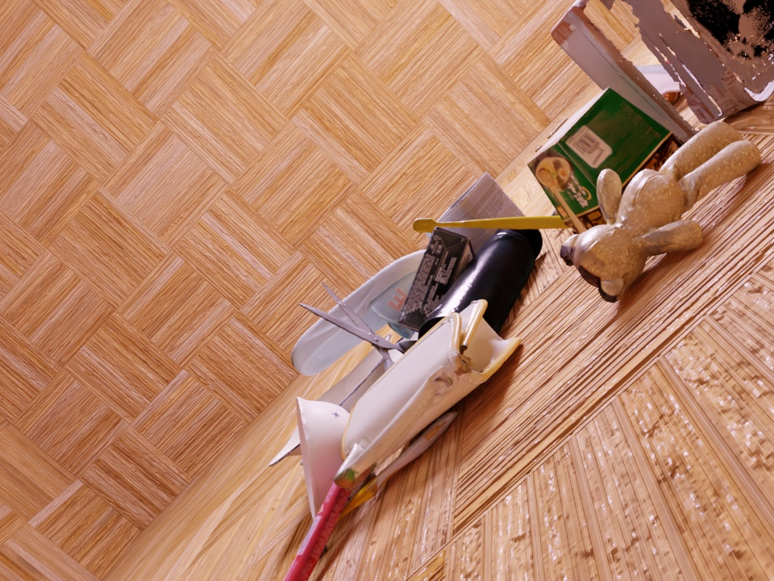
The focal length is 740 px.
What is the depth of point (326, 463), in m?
0.670
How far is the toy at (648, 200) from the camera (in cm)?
53.2
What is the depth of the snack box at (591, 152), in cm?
69.5
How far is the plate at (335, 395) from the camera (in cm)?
82.8
